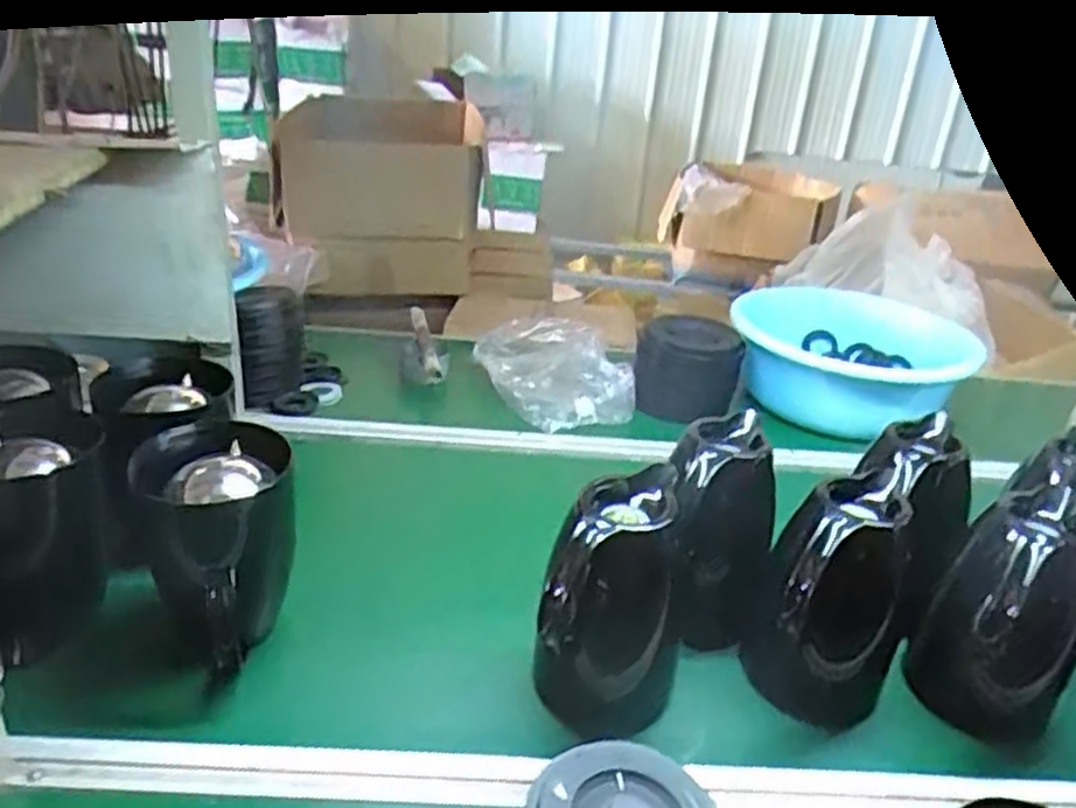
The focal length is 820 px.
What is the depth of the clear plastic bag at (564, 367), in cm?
126.1
